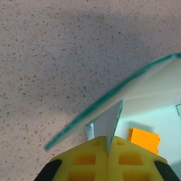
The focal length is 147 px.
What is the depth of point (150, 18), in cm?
28.8
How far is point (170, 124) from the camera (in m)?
0.225
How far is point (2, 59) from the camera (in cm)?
19.0
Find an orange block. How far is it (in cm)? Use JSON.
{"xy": [144, 139], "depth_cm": 19.2}
